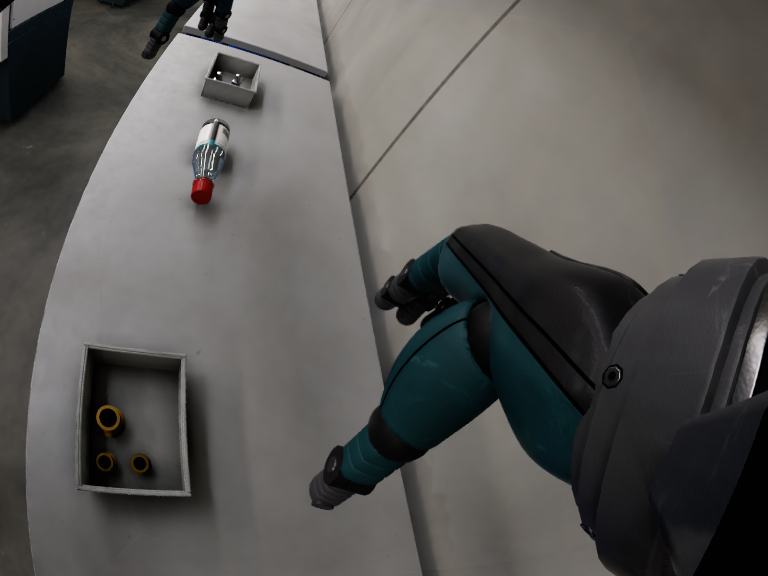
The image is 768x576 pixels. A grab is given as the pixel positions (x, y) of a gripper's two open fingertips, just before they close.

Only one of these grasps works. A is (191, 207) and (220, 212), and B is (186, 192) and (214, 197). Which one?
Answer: B

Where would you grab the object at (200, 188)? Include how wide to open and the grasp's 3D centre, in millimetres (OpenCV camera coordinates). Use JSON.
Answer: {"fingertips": [[183, 192], [216, 199]], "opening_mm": 57, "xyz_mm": [-292, -147, 512]}

